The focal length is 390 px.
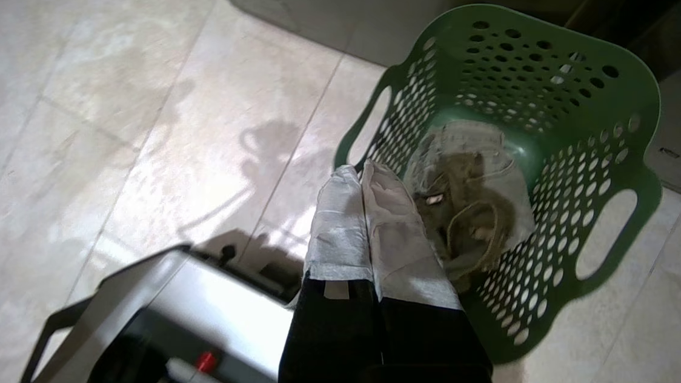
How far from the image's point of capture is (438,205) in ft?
2.268

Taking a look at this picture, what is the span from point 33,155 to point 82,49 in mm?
295

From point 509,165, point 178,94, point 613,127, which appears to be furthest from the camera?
point 178,94

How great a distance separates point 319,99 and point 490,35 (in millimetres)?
395

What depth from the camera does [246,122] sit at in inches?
33.90

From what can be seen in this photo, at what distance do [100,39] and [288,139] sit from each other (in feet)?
1.886

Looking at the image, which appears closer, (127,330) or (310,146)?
(127,330)

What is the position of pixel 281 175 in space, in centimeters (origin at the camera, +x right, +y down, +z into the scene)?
(-12.6, -3.5, 83.0)

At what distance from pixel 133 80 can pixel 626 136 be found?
0.978 meters

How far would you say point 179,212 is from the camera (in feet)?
2.843

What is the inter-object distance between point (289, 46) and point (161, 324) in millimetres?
614

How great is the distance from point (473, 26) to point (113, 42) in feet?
2.862

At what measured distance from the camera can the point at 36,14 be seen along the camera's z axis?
1.010m

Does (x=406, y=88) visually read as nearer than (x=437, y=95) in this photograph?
Yes

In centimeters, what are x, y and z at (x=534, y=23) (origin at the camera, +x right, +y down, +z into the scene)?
(23.0, -20.0, 47.0)

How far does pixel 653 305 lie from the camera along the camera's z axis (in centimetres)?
68.5

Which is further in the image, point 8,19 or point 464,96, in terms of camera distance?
point 8,19

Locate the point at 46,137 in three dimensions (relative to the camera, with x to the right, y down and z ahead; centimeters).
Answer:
(-74.0, -13.7, 95.8)

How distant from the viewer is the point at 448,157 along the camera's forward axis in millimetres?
676

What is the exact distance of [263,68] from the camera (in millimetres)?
869

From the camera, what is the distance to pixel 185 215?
0.864 m

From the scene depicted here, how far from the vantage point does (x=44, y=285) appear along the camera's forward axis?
913mm

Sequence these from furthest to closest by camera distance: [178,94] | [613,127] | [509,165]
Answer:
1. [178,94]
2. [509,165]
3. [613,127]
